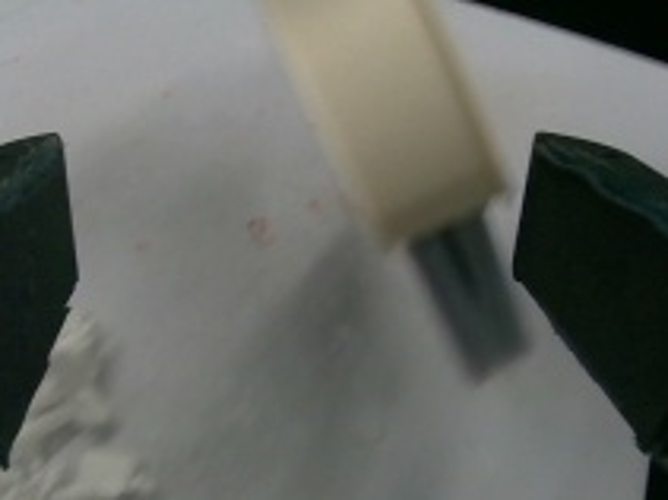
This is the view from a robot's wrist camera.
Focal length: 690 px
From the camera, how far is the spot at (14, 115)?
Options: 29.4 cm | 64.1 cm | 13.5 cm
29.4 cm
Compared with the spot at (508, 381), is the spot at (539, 226) farther from the camera?
Options: No | Yes
No
Who's farther from the camera here, the spot at (498, 460) or the spot at (558, 197)?
Options: the spot at (498, 460) | the spot at (558, 197)
the spot at (498, 460)
Which has more distance from the camera: the spot at (625, 305) or the spot at (226, 61)?
Options: the spot at (226, 61) | the spot at (625, 305)
the spot at (226, 61)
